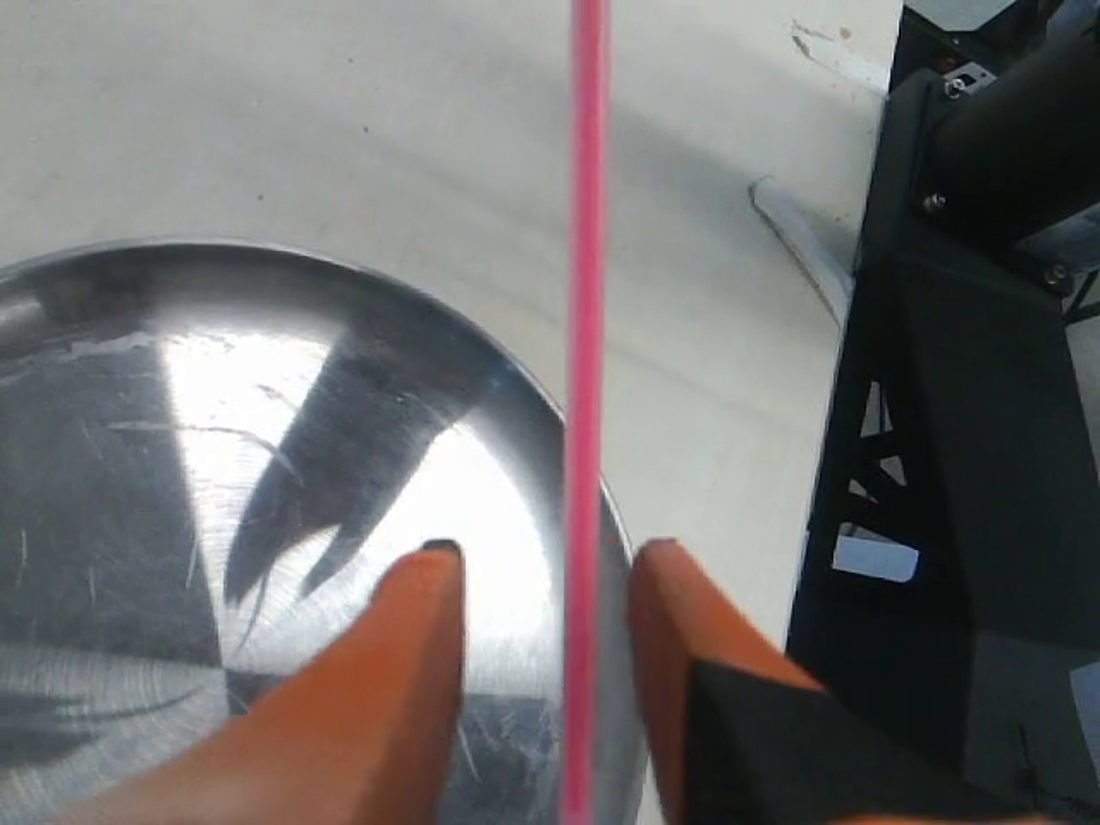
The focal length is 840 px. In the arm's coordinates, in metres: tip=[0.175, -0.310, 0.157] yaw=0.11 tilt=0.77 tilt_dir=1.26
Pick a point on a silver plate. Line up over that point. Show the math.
Silver plate: at (243, 425)
Spot straight below the gripper: (361, 635)
Gap right in the image ~ -0.041 m
Gap up in the image ~ 0.063 m
Image right, in the arm's axes = (cos(yaw), sin(yaw)) = (cos(0.11), sin(0.11)) = (0.994, 0.110)
Image up, in the arm's axes = (-sin(yaw), cos(yaw)) = (-0.110, 0.994)
Move = gap right * image right + gap up * image up = -0.041 * (0.994, 0.110) + 0.063 * (-0.110, 0.994) = (-0.048, 0.058) m
New position = tip + move = (0.175, -0.310) + (-0.048, 0.058) = (0.127, -0.252) m
Distance to move = sqrt((-0.048)**2 + 0.058**2) = 0.075 m
Lined up already (within 0.02 m)? 0.075 >= 0.02, so no
